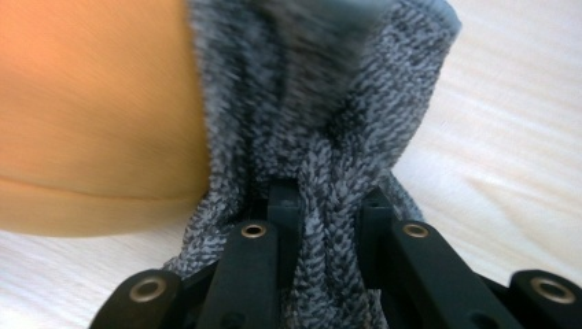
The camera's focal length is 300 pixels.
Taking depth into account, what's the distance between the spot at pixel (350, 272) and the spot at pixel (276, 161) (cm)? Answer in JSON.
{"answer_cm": 3.5}
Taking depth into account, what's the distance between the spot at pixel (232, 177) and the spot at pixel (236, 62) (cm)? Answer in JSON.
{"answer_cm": 3.1}
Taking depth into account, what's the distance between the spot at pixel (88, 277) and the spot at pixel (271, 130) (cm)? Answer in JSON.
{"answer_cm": 9.9}
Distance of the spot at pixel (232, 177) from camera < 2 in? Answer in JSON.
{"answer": false}
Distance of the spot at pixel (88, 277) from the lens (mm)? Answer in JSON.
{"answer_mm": 118}
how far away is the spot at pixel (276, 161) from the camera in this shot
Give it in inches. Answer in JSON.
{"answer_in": 3.3}
